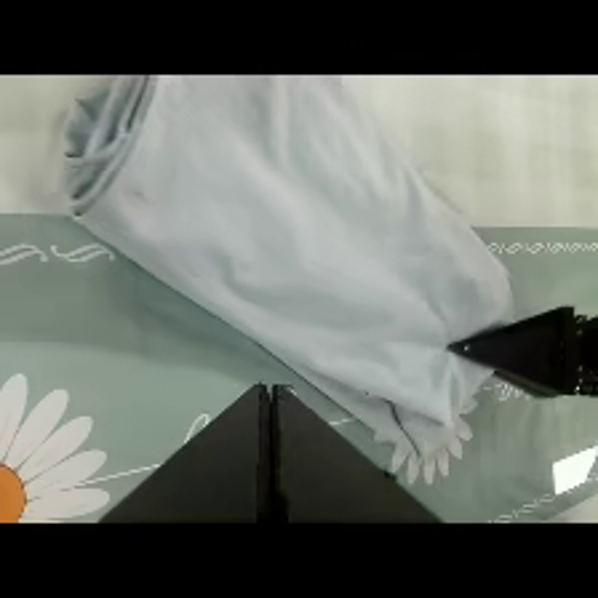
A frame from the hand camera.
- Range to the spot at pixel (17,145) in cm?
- 30.3 cm
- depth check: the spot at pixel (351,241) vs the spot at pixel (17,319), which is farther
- the spot at pixel (351,241)
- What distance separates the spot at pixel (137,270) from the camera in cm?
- 33.9 cm
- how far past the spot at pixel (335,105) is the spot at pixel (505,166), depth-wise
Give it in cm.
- 11.8 cm
